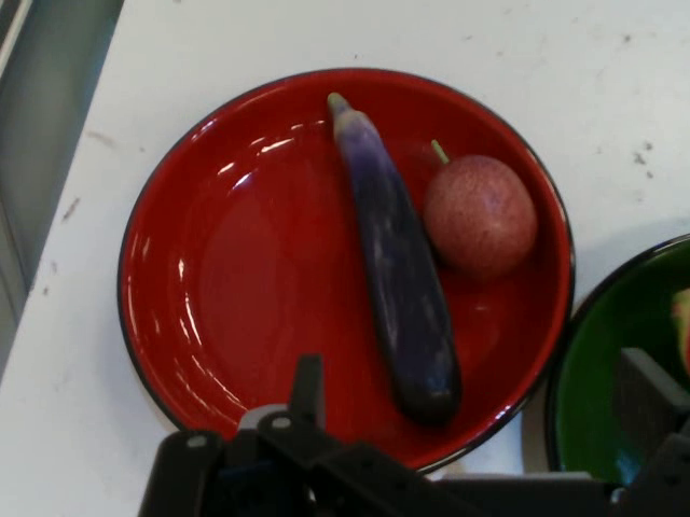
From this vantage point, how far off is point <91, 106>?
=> Roughly 45.2 centimetres.
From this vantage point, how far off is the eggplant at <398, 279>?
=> Roughly 33.4 centimetres.
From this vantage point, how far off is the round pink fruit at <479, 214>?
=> Roughly 32.3 centimetres.
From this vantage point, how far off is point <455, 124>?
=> Roughly 38.4 centimetres.
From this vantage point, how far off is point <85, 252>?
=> Roughly 40.4 centimetres.
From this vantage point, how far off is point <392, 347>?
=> Roughly 32.2 centimetres.
